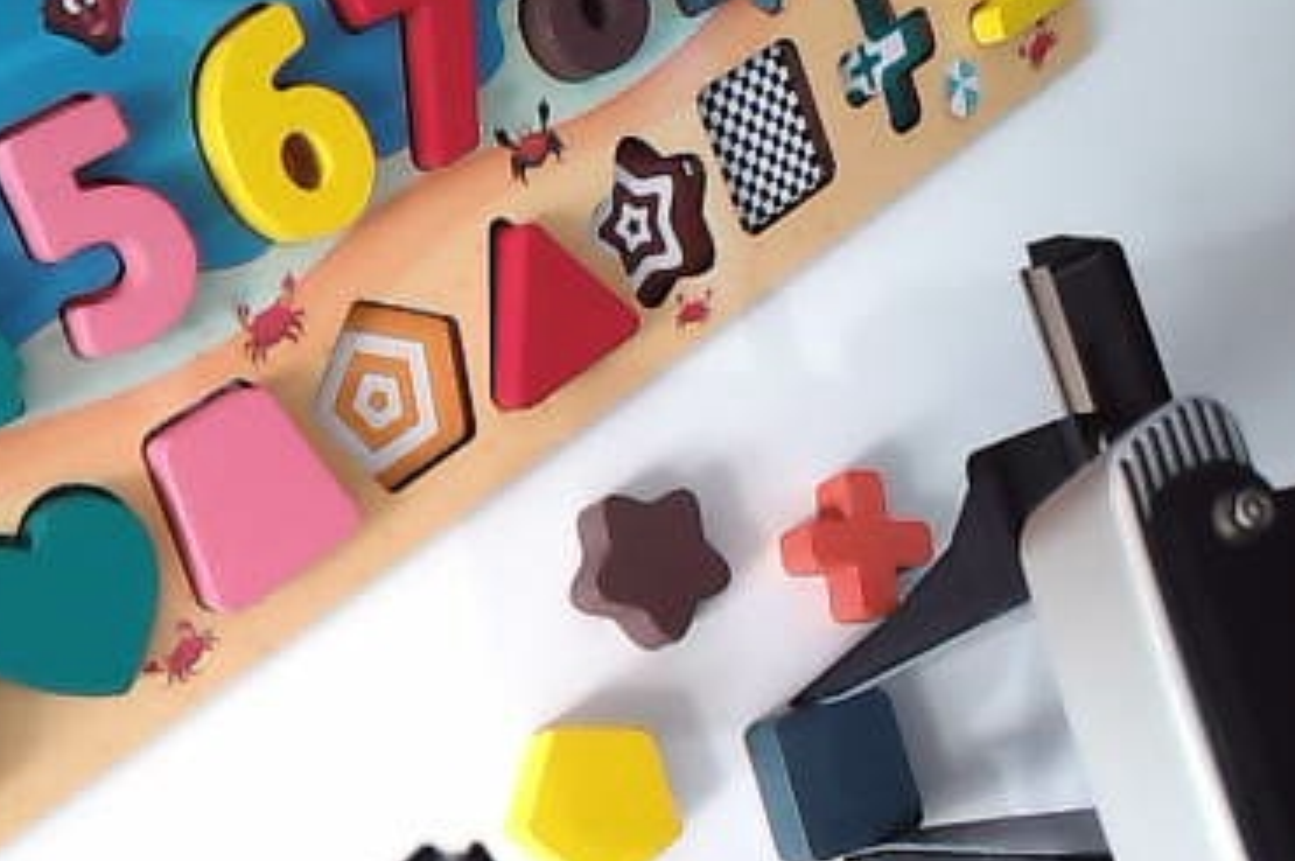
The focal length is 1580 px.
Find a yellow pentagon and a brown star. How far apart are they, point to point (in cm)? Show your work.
Yellow pentagon: at (593, 817), depth ≈ 31.6 cm
Brown star: at (649, 579), depth ≈ 33.1 cm
Difference across the image ≈ 5.0 cm
Depth difference = 33.1 − 31.6 = 1.5 cm
Distance = √(difference across the image² + depth difference²) = √(5.0² + 1.5²) = 5.2 cm
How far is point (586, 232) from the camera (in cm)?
33.0
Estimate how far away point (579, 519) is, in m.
0.338
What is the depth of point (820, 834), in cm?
33.9
